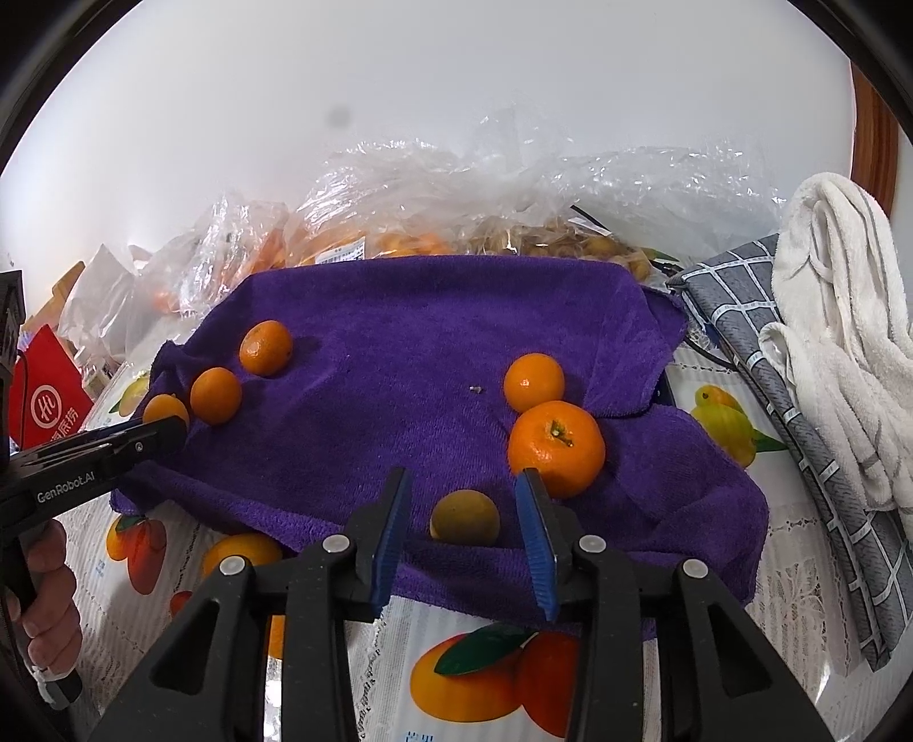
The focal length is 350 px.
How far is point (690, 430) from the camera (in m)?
0.127
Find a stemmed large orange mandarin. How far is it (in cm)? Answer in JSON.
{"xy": [556, 448], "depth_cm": 13.1}
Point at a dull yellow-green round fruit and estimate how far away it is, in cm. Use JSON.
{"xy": [466, 519], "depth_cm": 12.5}
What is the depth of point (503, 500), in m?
0.151
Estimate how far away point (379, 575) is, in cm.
7.0
